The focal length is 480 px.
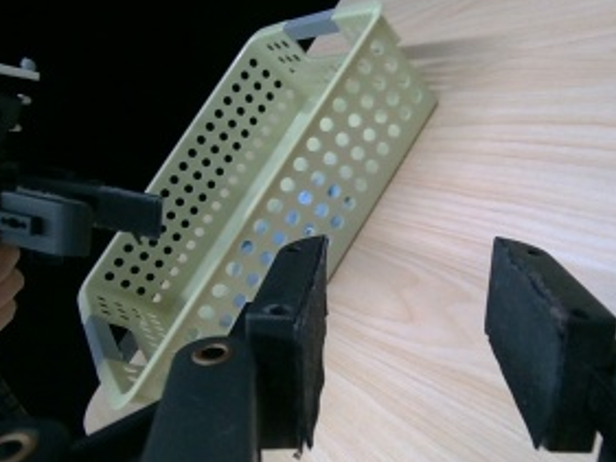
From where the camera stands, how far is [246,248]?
0.986 ft

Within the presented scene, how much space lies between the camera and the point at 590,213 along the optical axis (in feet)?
0.696

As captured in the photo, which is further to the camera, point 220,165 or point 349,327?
point 220,165

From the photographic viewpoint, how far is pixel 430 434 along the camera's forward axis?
219mm

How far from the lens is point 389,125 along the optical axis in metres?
0.322

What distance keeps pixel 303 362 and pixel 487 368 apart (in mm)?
165

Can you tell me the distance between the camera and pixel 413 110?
1.083 ft

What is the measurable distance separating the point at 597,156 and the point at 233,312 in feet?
0.722

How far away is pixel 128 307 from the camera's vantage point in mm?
443

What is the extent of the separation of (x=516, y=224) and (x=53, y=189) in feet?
0.847

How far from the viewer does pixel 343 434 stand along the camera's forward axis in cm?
25.7

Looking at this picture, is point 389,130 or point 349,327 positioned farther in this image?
point 389,130

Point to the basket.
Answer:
(270,163)

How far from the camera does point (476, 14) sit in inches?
14.38

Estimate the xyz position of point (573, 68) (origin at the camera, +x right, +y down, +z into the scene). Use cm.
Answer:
(15.6, -9.6, 26.5)

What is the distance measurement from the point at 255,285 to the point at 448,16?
279 millimetres

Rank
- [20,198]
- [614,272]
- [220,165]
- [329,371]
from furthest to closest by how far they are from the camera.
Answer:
1. [220,165]
2. [329,371]
3. [20,198]
4. [614,272]

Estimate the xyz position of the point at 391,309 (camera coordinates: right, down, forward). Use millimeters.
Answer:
(49, 46, 276)
